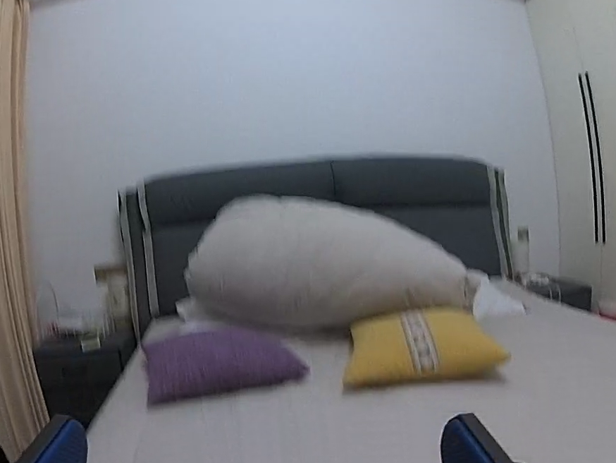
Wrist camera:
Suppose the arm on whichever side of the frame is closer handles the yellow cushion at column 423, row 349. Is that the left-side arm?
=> no
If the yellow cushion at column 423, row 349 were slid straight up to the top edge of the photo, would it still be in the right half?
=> yes
